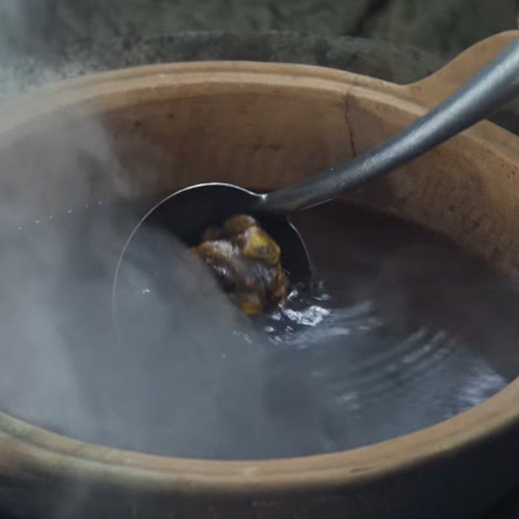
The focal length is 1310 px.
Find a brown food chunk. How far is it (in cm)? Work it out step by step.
Pixel: (245, 264)
Edges: (220, 228), (275, 307)
Apparent span = √((275 - 220)² + (307 - 228)²) = 96 px
True span ≈ 4.4 cm
Depth = focal length × true span / apparent span = 1310 × 4.4 / 96 = 60.0 cm
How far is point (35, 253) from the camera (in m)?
0.624
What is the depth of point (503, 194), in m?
0.622
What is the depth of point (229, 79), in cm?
66.8
